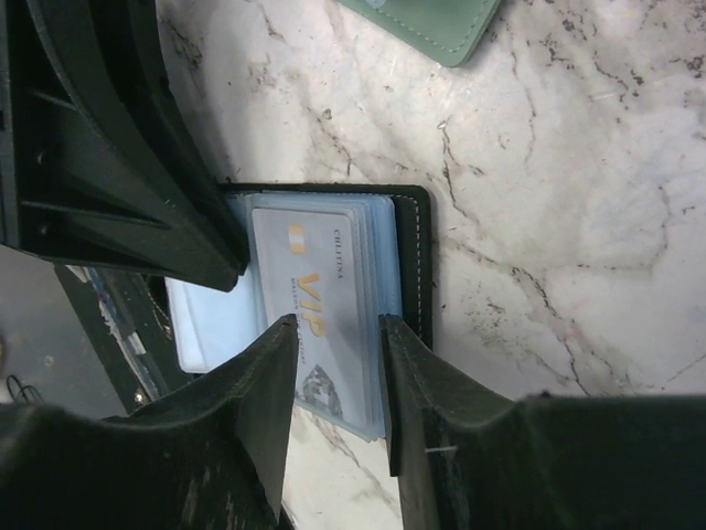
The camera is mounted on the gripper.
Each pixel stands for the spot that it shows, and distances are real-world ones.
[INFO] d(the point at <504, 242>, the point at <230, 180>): 127 mm
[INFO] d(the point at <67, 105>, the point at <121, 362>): 245 mm
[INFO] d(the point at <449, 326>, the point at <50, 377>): 482 mm
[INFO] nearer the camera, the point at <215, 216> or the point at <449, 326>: The point at <449, 326>
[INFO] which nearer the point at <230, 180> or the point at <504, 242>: The point at <504, 242>
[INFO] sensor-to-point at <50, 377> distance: 457 mm
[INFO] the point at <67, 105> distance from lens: 137 mm
